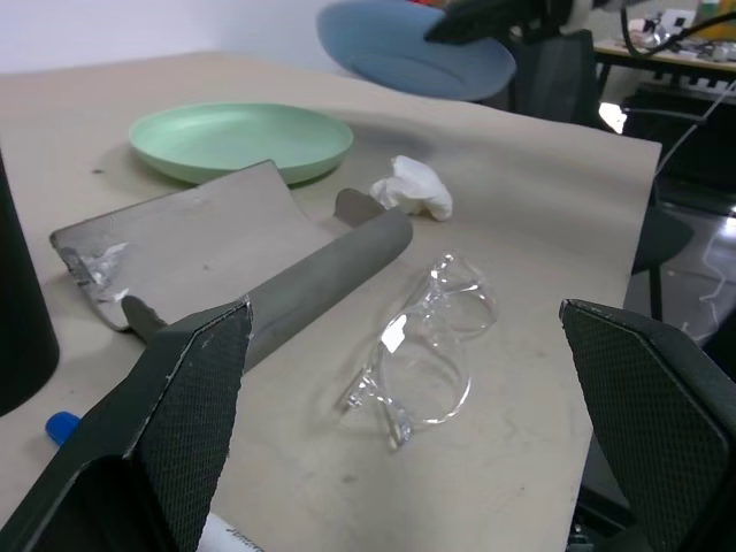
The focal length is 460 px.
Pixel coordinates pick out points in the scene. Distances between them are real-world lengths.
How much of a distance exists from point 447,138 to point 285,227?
0.267 meters

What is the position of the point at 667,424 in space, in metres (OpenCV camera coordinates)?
(0.044, 0.022, 0.065)

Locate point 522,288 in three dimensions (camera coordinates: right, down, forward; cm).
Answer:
(8.0, 0.5, 23.3)

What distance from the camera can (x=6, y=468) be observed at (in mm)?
128

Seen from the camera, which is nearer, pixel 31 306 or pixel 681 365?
pixel 681 365

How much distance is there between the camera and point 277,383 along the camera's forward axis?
0.545ft

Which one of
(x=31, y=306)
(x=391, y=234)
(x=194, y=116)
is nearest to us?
(x=31, y=306)

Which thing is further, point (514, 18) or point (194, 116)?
point (194, 116)

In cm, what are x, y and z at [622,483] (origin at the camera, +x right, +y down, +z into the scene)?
(4.5, 3.6, 7.8)

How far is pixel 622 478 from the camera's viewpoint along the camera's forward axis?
0.078 m

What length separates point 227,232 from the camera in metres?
0.234

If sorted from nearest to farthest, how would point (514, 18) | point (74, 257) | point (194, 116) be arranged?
point (74, 257), point (514, 18), point (194, 116)

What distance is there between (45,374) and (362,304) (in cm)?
12.6

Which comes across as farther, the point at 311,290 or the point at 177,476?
the point at 311,290

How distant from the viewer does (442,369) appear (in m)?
0.179

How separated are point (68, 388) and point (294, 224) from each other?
14.4 cm

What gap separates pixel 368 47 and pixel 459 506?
32.7cm

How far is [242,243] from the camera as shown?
0.238 meters

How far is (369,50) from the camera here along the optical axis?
34.7 cm

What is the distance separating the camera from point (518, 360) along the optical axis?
0.188m

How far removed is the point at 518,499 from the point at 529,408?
0.039 meters

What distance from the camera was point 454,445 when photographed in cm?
15.1

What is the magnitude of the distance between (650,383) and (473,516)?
0.081 meters
